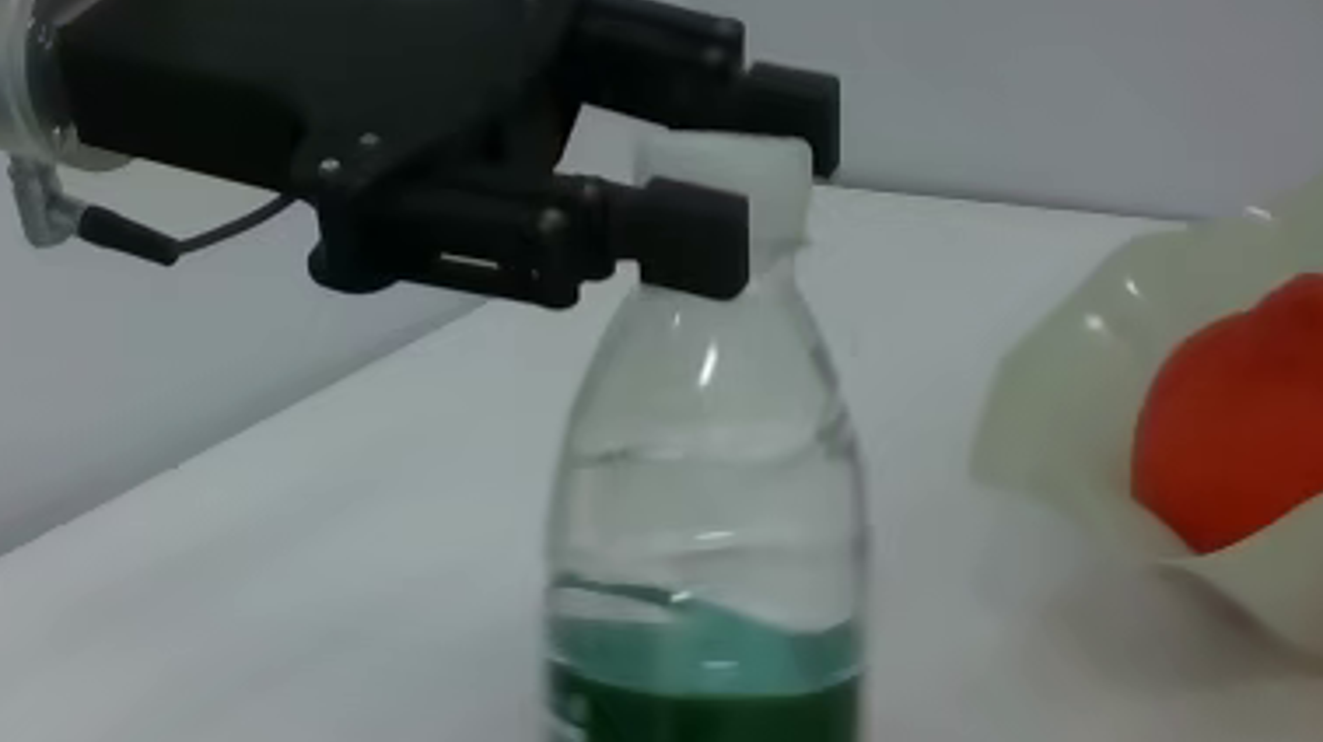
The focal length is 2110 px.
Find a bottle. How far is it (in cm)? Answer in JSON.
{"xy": [705, 547], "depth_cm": 36.5}
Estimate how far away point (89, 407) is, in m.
0.91
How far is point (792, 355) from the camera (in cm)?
36.9
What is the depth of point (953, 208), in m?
0.87
